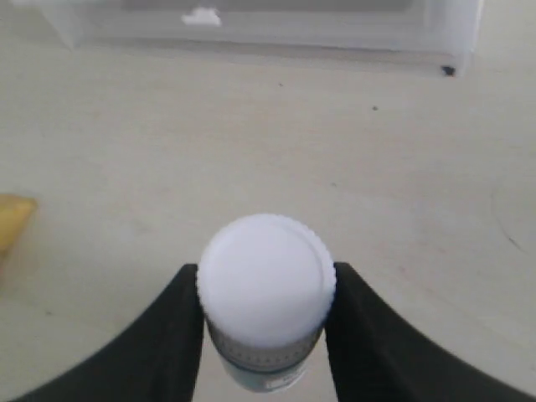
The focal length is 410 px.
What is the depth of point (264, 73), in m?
0.302
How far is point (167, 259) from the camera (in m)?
0.239
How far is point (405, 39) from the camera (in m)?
0.257
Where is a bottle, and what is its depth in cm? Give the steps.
Pixel: (266, 289)
Edges: (266, 213), (266, 376)
Size in pixels = 376 − 213 = 163 px
Actual size ≈ 4.0 cm
Depth = focal length × actual size ÷ size in pixels = 410 × 4.0 ÷ 163 = 10.1 cm
